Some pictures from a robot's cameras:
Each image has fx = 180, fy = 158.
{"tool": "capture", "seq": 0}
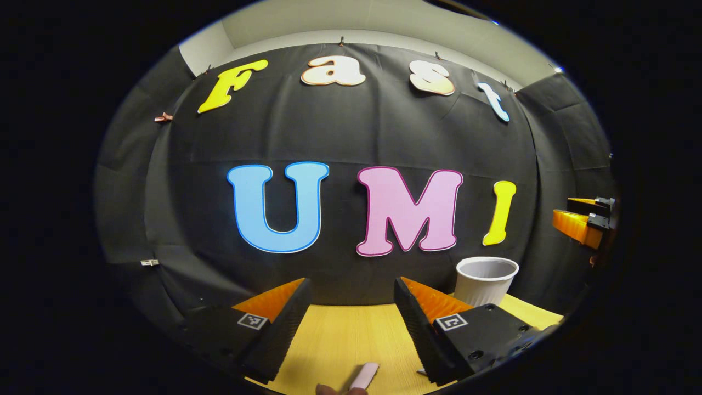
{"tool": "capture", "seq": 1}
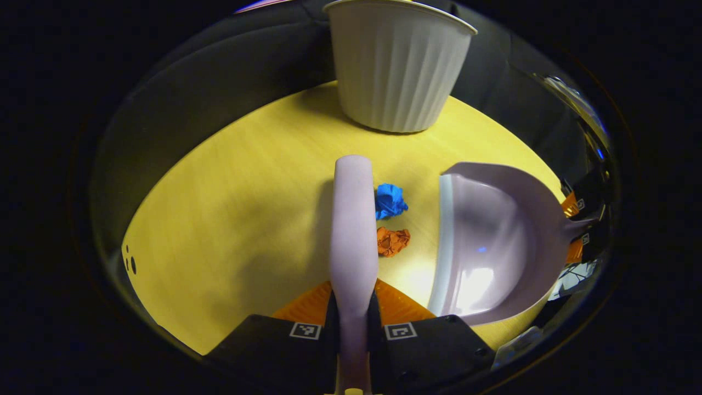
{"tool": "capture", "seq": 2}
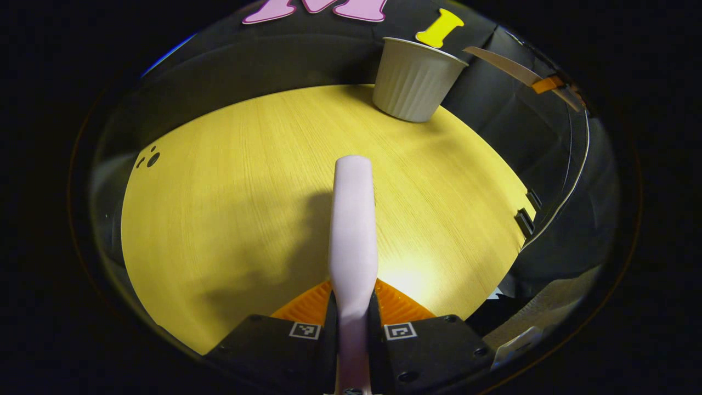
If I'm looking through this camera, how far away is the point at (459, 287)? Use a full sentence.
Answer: Along the camera's viewing axis, the point at (459, 287) is 20.6 centimeters out.
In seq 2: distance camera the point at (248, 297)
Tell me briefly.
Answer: The scene depth at the point at (248, 297) is 15.6 centimeters.
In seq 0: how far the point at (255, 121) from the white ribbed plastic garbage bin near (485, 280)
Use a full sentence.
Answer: The 3D distance between the point at (255, 121) and the white ribbed plastic garbage bin near (485, 280) comes to 88.6 centimeters.
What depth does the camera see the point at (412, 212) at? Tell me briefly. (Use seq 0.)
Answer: The scene depth at the point at (412, 212) is 47.9 centimeters.
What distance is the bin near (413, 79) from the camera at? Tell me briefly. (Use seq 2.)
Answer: The bin near (413, 79) sits 27.9 centimeters from the camera.
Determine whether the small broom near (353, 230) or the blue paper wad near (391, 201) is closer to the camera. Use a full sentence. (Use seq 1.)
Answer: Of the small broom near (353, 230) and the blue paper wad near (391, 201), nearest the camera position is the small broom.
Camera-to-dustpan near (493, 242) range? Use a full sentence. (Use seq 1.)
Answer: The range from the camera to the dustpan near (493, 242) is 16.7 centimeters.
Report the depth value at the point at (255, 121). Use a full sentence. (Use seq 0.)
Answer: The camera is separated from the point at (255, 121) by 46.8 centimeters.
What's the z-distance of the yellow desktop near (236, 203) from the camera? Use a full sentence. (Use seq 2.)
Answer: Measured from the camera, the yellow desktop near (236, 203) is 21.2 centimeters away.
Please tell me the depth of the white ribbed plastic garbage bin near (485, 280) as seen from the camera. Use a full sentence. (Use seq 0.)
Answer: Relative to the camera, the white ribbed plastic garbage bin near (485, 280) sits at a depth of 32.5 centimeters.
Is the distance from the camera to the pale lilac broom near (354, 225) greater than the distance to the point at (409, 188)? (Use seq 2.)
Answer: Nope.
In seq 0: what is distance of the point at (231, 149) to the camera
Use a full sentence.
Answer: The estimated depth of the point at (231, 149) from the camera is 46.2 centimeters.
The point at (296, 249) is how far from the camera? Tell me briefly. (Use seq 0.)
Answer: The point at (296, 249) is at a depth of 48.1 centimeters.
